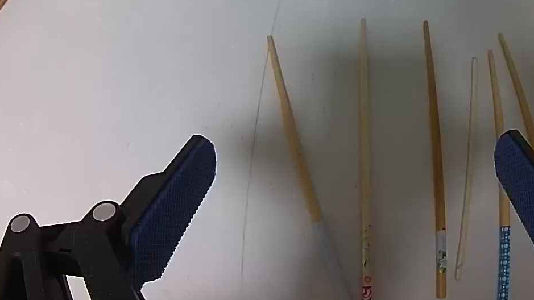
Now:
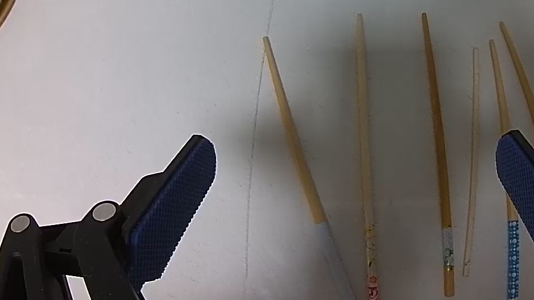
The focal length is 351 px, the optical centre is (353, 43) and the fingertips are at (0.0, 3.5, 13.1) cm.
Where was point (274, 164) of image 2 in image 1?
[273, 164]
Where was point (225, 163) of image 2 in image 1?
[224, 164]
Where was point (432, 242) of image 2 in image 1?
[426, 245]
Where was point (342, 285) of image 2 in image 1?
[338, 284]
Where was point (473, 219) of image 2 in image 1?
[466, 224]
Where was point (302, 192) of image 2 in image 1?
[301, 192]
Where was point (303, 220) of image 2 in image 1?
[301, 219]
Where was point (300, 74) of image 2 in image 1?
[303, 76]
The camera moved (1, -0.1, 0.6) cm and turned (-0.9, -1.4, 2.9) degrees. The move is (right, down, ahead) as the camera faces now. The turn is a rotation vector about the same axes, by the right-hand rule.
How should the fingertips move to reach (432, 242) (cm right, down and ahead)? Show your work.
In image 1: (426, 245)
Lens distortion: too large to triangulate
Depth ≈ 21.9 cm
Right of the camera ≈ 5.7 cm
Down from the camera ≈ 14.4 cm
Offset = (right, down, depth) − fingertips = (5.7, 14.4, 21.9) − (0.0, 3.5, 13.1) = (5.7, 10.9, 8.8) cm
Would the fingertips close on that exact spot? no
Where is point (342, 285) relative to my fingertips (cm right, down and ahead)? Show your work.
In image 1: (338, 284)
Lens distortion: noticeable, but triangulation still works here
Corrected for the turn = (338, 284) rotated by (0.9, 1.4, -2.9) degrees = (359, 276)
Shift in x = 359 − 342 = 17 px
Pixels from centre = 359 − 353 = 6 px
Depth = (focal length × move right − pixels from centre × move ahead) / shift = (351 × 1 − 6 × 0.6) / 17 = (351 − 3.6) / 17 = 347.4 / 17 = 20.4 cm
Right of the camera ≈ -0.7 cm
Down from the camera ≈ 17.0 cm
Offset = (right, down, depth) − fingertips = (-0.7, 17.0, 20.4) − (0.0, 3.5, 13.1) = (-0.7, 13.5, 7.3) cm
Would the fingertips close on that exact spot? no
